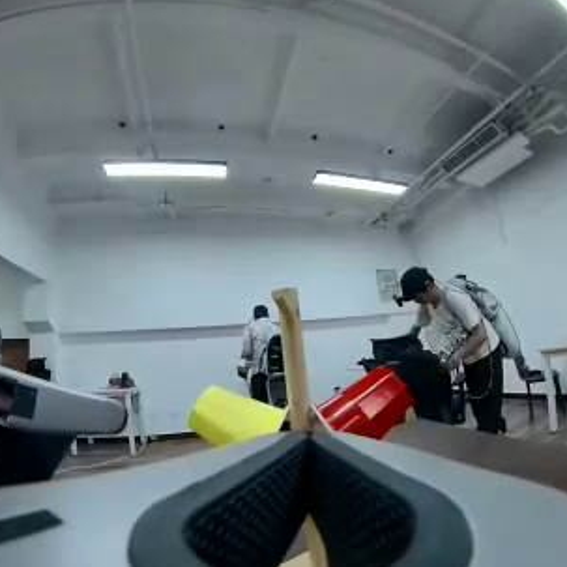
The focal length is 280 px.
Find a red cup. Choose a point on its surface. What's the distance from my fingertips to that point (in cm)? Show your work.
Where the fingertips would meet: at (298, 426), depth ≈ 10.7 cm
Red cup: at (365, 403), depth ≈ 24.6 cm
Ahead = object depth − fingertip depth = 24.6 − 10.7 = 13.9 cm
Right of the fingertips ≈ 5.3 cm
Down from the fingertips ≈ 4.7 cm
Distance = √(ahead² + right² + down²) = √(13.9² + 5.3² + 4.7²) = 15.6 cm
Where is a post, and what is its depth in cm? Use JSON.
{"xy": [290, 362], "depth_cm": 25.2}
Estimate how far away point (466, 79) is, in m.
2.113
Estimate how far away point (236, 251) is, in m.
3.887
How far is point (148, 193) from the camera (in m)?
3.330
